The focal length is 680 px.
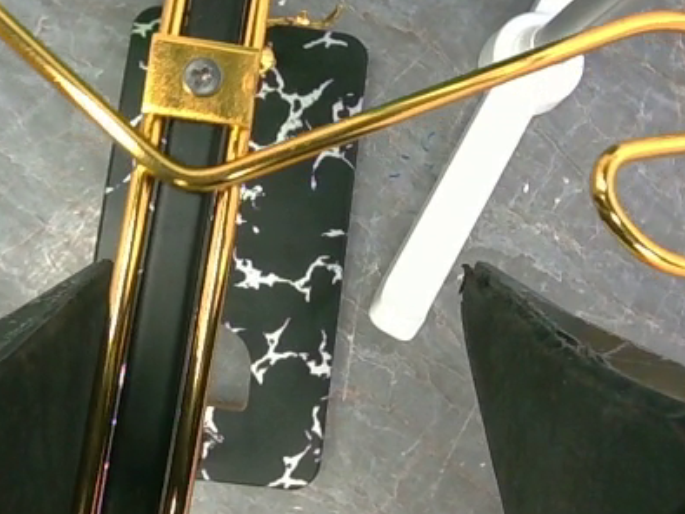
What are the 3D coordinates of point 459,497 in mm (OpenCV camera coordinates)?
(68, 140, 412)

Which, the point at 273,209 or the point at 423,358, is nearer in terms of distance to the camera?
the point at 273,209

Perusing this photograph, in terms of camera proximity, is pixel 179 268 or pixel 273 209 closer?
pixel 179 268

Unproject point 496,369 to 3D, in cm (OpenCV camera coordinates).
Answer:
(2.8, 2.1, 13.0)

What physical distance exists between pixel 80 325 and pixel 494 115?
330 mm

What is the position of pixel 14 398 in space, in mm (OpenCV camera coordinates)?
(-46, 20, 93)

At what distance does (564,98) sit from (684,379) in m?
0.354

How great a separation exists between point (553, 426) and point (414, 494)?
0.325m

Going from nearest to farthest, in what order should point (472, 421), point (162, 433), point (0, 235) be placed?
point (162, 433) < point (0, 235) < point (472, 421)

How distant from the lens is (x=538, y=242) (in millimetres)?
428

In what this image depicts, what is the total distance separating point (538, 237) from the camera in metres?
0.428

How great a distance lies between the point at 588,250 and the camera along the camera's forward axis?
0.432 meters

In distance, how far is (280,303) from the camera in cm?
38.4

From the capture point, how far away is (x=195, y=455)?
0.397 feet

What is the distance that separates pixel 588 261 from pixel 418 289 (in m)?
0.117

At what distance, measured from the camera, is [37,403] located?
3.99 inches

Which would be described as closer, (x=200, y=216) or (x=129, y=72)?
(x=200, y=216)

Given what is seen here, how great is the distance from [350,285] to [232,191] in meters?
0.287

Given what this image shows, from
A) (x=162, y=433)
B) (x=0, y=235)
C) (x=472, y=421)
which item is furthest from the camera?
(x=472, y=421)

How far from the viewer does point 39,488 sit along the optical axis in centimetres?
10.3

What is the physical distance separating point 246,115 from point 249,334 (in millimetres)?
268

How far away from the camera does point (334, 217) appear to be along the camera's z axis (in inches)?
15.38

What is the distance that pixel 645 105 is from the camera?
444 mm
